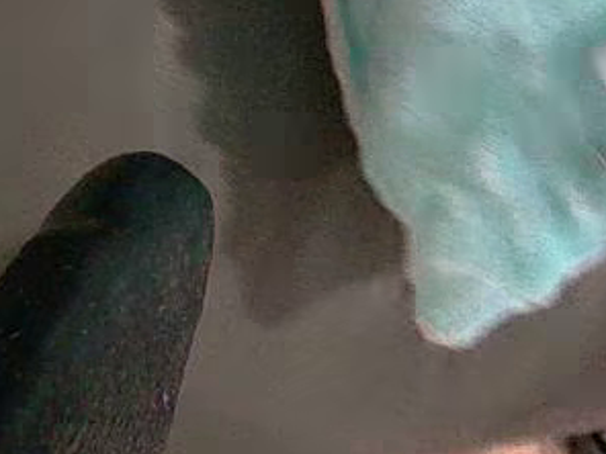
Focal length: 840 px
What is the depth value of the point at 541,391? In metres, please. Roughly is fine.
0.22 m
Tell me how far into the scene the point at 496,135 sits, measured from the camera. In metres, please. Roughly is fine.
0.15 m
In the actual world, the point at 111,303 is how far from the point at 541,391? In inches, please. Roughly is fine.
7 in
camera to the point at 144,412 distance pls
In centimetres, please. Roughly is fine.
8 cm
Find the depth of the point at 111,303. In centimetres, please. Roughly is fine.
8 cm
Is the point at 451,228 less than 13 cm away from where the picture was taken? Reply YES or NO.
NO
